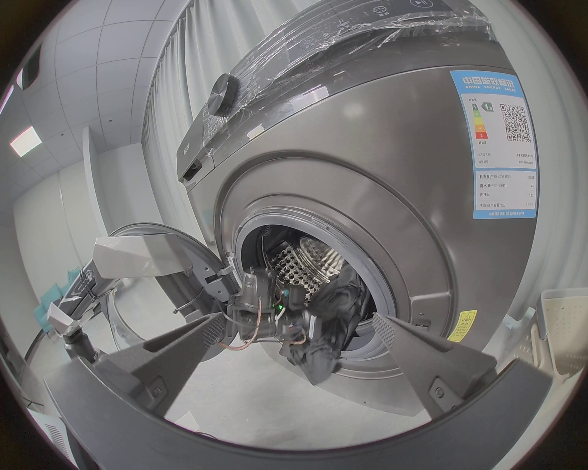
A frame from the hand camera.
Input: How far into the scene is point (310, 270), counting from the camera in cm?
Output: 61.6
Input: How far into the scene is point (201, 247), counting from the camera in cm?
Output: 33.6
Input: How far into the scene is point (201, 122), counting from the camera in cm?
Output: 21.6
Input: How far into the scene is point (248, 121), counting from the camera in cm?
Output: 15.6
